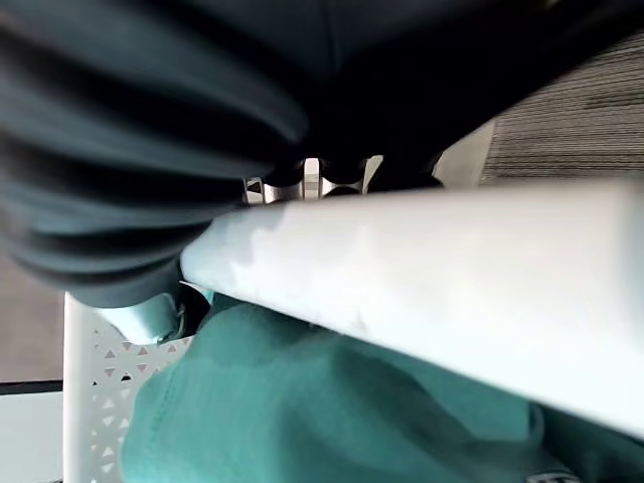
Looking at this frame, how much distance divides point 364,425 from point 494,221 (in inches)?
2.11

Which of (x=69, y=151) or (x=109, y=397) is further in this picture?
(x=109, y=397)

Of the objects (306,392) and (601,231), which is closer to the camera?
(601,231)

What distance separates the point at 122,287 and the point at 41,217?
2.9 cm

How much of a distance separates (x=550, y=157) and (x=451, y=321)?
0.806m

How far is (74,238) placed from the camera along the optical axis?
0.062 metres

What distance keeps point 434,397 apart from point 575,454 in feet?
0.136

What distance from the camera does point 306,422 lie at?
73 millimetres

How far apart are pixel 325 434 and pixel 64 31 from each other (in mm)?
85

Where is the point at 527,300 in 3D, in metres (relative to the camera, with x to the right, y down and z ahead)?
(0.030, 0.007, 0.043)

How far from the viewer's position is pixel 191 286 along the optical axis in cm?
10.4

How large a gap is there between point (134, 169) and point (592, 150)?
2.673 feet

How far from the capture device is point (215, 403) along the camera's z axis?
0.087m

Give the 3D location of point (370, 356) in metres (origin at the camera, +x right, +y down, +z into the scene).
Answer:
(0.014, 0.026, 0.077)

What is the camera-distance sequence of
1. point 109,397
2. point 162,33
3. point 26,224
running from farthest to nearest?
point 109,397 > point 26,224 > point 162,33

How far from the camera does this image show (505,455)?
0.071 metres

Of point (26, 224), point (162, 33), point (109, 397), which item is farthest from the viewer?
point (109, 397)

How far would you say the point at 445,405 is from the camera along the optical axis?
0.075m

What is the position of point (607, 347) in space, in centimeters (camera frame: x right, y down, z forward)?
(3.8, 1.2, 3.8)

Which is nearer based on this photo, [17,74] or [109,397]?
[17,74]

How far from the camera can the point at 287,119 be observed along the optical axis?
0.055 meters

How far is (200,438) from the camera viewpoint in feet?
0.288

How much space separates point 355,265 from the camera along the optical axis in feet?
0.202
